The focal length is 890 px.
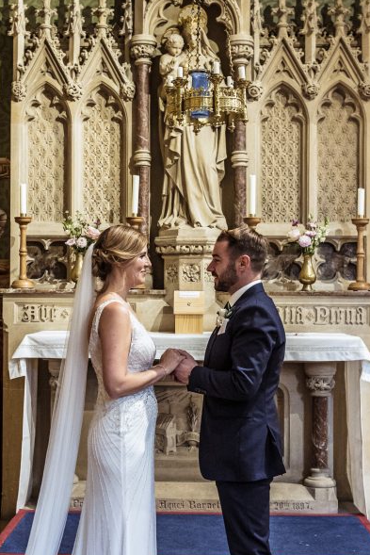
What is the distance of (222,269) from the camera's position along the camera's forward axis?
379 cm

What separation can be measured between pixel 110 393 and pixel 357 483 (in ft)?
8.89

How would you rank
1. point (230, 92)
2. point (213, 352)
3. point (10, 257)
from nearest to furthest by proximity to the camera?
point (213, 352)
point (230, 92)
point (10, 257)

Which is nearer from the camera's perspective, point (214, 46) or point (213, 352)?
point (213, 352)

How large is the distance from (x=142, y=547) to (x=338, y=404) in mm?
3073

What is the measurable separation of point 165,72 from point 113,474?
3.79m

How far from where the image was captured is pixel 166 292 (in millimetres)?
6663

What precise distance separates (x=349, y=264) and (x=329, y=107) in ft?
4.04

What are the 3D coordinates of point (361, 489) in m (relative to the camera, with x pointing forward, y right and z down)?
(5.92, 1.15, 1.39)

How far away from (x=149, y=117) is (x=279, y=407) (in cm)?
243

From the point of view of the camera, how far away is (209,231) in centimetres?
658

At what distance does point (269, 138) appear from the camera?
7015 mm

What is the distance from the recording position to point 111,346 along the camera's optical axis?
3759 millimetres

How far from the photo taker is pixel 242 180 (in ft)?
22.5

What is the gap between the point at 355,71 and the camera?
691cm

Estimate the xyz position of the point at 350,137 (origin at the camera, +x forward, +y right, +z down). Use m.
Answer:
(7.02, 1.29, -1.09)

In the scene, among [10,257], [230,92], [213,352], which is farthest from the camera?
[10,257]

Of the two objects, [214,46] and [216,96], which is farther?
[214,46]

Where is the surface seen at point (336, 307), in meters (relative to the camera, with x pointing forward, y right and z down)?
(6.46, 1.09, 0.22)

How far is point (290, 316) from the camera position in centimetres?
646

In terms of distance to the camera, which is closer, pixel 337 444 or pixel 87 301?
pixel 87 301

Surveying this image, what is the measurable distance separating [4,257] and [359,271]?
2736 mm

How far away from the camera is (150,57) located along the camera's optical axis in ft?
22.7
